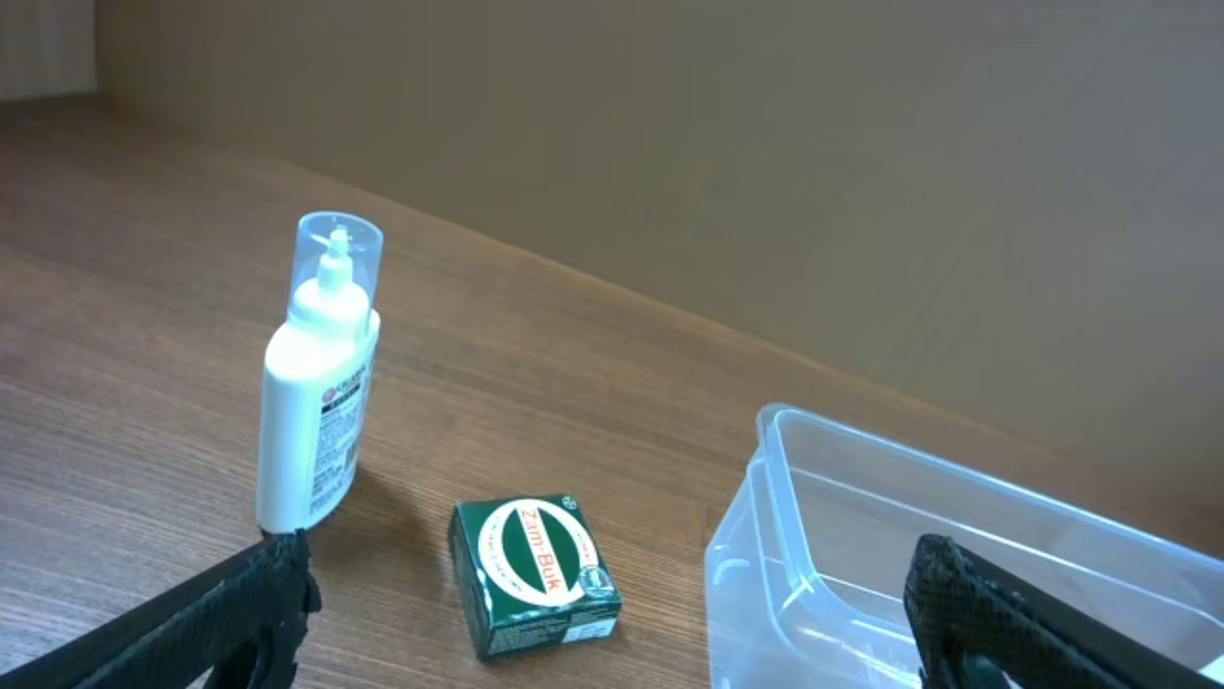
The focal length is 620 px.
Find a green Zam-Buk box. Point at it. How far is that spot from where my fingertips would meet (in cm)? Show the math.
Where the fingertips would meet: pixel (607, 566), depth ≈ 9.5 cm
Green Zam-Buk box: pixel (542, 596), depth ≈ 25.9 cm
Forward = object depth - fingertip depth = 25.9 - 9.5 = 16.4 cm
Right of the fingertips ≈ -2.9 cm
Down from the fingertips ≈ 7.1 cm
Straight-line distance = √(forward² + right² + down²) = √(16.4² + (-2.9)² + 7.1²) = 18.1 cm
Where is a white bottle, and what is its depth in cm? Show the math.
Position in the image: (320, 347)
Edge pixels: (264, 366), (370, 382)
Size in pixels = √((370 - 264)² + (382 - 366)²) = 107 px
Real size ≈ 4.2 cm
Distance from the camera = focal length · real size / size in pixels = 620 · 4.2 / 107 = 24.3 cm
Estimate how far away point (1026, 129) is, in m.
0.522
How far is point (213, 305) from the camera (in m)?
0.385
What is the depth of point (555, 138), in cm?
56.9
